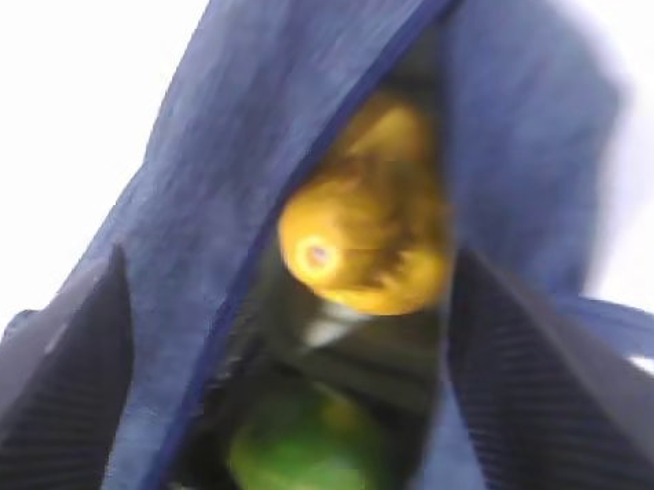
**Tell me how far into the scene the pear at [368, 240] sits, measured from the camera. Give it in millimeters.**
Approximately 177mm.

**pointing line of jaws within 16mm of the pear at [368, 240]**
Nope.

